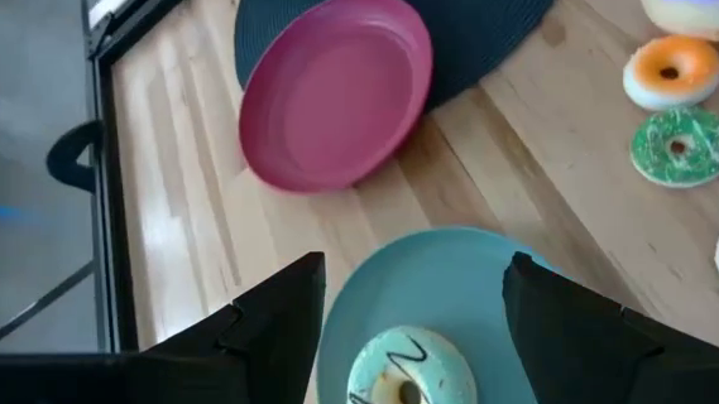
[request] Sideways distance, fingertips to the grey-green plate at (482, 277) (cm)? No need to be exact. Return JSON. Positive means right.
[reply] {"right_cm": 6}
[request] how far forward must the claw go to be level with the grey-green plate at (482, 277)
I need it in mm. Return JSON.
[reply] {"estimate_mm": 144}
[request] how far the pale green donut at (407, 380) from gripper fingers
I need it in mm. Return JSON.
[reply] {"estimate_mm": 168}
